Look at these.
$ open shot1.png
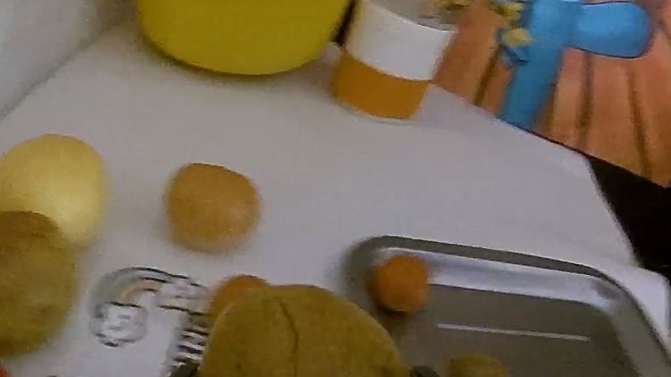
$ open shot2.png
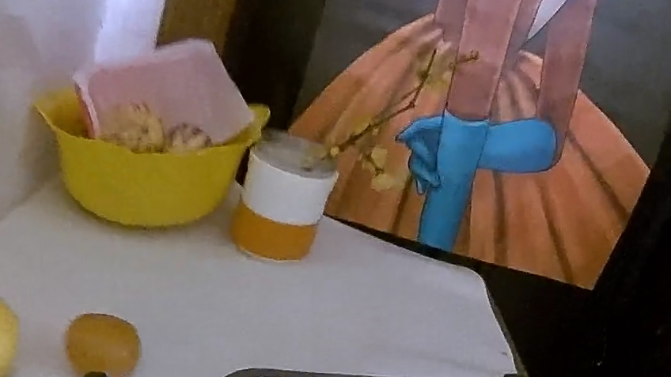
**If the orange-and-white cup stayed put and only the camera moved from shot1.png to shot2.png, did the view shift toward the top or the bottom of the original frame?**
the top

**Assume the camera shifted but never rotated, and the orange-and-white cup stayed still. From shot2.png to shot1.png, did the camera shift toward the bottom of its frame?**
yes

